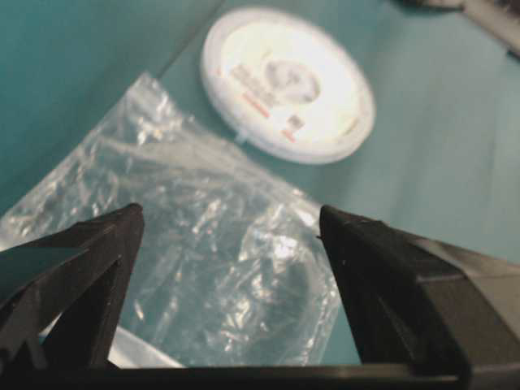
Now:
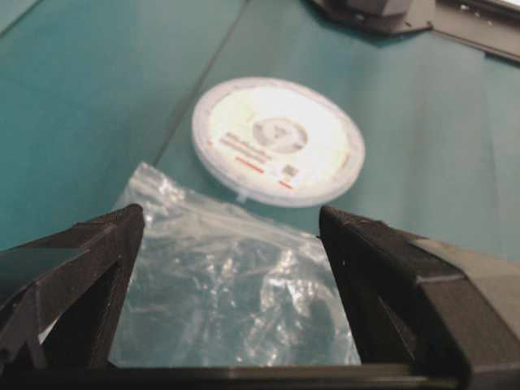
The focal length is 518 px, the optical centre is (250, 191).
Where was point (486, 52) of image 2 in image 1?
[508, 50]
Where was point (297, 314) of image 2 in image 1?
[276, 271]
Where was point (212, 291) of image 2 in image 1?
[194, 229]
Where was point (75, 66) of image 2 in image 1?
out of view
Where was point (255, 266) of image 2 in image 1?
[242, 213]
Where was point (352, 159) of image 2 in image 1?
[359, 125]
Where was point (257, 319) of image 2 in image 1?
[233, 268]
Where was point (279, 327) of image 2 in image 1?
[254, 282]
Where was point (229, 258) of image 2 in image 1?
[217, 199]
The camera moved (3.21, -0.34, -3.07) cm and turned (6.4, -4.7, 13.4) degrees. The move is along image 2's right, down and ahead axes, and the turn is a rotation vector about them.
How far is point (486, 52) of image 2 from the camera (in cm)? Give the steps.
Match in image 1: (508, 50)
Lens distortion: small
With the camera's turn undone = (508, 50) rotated by (-6.4, 4.7, -13.4) degrees = (520, 45)
Parallax in x = 520 − 486 = 34 px
Pixels from centre = 520 − 250 = 270 px
Depth = (focal length × move right − pixels from centre × move ahead) / parallax = (518 × 3.21 − 270 × (-3.07)) / 34 = (1662.78 − (-828.9)) / 34 = 2491.68 / 34 = 73.3 cm
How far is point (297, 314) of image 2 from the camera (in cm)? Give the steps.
Match in image 1: (276, 271)
Lens distortion: small
With the camera's turn undone = (276, 271) rotated by (-6.4, 4.7, -13.4) degrees = (345, 318)
Parallax in x = 345 − 297 = 48 px
Pixels from centre = 345 − 250 = 95 px
Depth = (focal length × move right − pixels from centre × move ahead) / parallax = (518 × 3.21 − 95 × (-3.07)) / 48 = (1662.78 − (-291.65)) / 48 = 1954.43 / 48 = 40.7 cm
